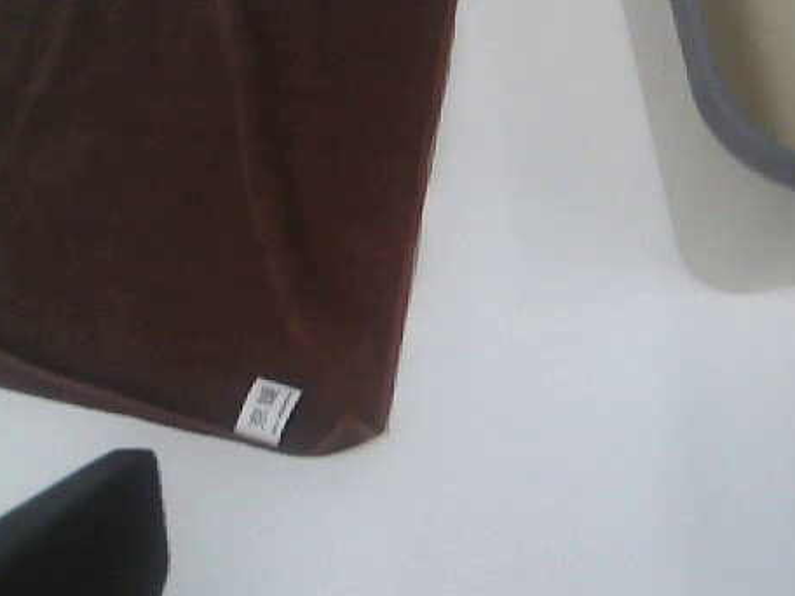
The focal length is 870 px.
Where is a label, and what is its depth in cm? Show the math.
Location: (271, 403)
Endpoints: (254, 437), (279, 384)
Size in pixels = sqrt((279 - 254)**2 + (437 - 384)**2) = 59 px
Physical size ~ 3.0 cm
Depth = focal length * physical size / size in pixels = 870 * 3.0 / 59 = 44.2 cm
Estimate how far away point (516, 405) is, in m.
0.46
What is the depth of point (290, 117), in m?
0.50
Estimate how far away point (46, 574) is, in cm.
9.2
